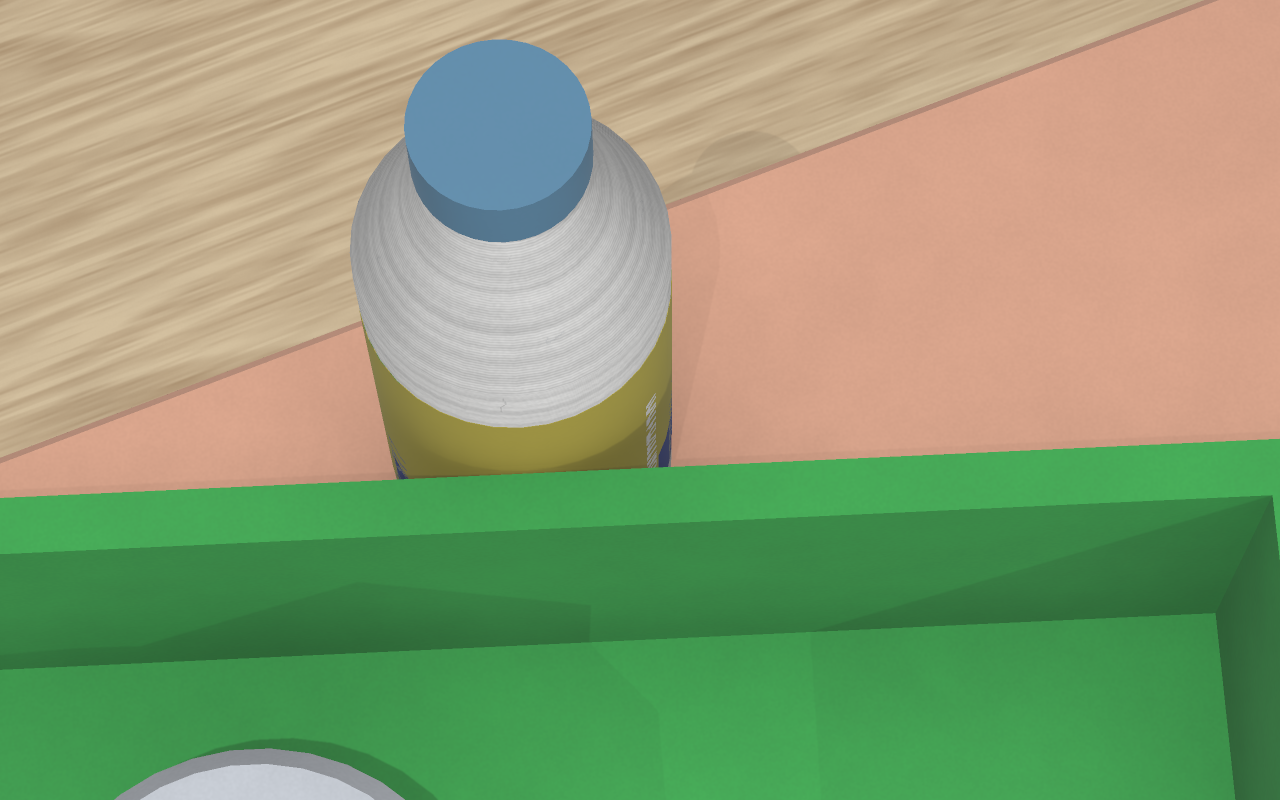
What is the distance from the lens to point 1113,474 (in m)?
0.647

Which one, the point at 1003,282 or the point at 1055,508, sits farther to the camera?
the point at 1003,282

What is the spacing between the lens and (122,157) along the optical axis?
5.122ft

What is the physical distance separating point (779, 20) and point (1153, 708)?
0.905m

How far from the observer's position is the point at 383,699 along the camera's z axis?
709 mm

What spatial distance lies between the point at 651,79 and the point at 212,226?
0.658 ft

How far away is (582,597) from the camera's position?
0.684 metres

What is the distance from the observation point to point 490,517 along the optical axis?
2.118 ft

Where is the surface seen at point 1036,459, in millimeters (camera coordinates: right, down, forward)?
(71, 11, 649)

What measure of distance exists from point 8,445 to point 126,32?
7.72 inches

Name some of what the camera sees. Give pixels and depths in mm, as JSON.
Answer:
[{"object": "bottle", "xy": [514, 278], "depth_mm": 594}]

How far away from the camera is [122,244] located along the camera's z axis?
1.547m

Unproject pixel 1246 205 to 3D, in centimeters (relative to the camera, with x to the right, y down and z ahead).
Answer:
(12.5, -4.0, 74.7)

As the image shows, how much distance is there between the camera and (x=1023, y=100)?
0.756 meters

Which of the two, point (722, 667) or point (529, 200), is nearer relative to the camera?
point (529, 200)

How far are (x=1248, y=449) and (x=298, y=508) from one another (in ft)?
0.560

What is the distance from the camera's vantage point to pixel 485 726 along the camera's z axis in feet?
2.318

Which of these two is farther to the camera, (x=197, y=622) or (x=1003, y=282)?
(x=1003, y=282)
